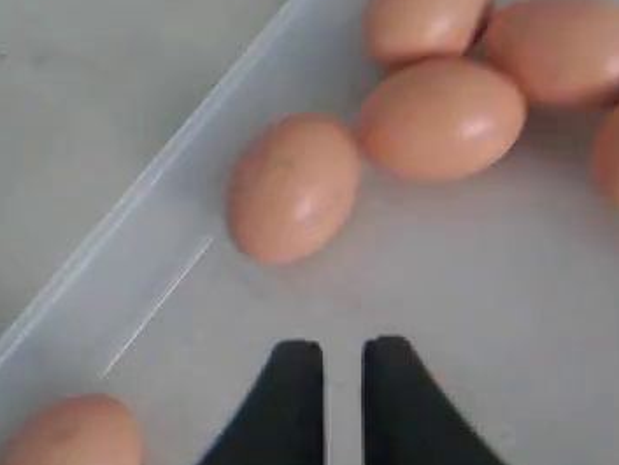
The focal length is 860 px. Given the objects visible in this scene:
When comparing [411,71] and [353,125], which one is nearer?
[411,71]

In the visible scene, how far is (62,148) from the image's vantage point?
345mm

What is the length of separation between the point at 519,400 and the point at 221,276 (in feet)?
0.365

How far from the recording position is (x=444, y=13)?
0.961 feet

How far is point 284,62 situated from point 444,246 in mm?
99

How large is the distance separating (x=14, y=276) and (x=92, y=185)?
1.73 inches

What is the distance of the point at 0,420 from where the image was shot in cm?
30.4

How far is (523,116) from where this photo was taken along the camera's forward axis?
11.13 inches

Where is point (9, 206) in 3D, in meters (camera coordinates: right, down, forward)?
(-0.116, -0.011, 0.341)

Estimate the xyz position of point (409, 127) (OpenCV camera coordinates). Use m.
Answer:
(0.032, -0.034, 0.276)

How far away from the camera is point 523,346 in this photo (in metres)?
0.288

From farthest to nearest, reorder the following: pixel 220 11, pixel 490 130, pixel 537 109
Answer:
pixel 220 11 > pixel 537 109 > pixel 490 130

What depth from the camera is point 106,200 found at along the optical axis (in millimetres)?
335

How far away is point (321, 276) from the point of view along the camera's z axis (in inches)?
12.14

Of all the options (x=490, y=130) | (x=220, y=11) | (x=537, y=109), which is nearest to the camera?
(x=490, y=130)

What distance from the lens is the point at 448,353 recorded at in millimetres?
291

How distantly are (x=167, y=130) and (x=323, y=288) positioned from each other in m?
0.092

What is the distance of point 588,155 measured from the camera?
305 mm

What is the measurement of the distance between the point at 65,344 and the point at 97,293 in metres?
0.020

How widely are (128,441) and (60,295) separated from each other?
69 millimetres

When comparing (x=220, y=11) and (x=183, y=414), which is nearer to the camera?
(x=183, y=414)

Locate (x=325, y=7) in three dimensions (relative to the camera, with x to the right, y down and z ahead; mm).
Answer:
(6, -91, 346)

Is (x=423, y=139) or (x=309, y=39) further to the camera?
(x=309, y=39)
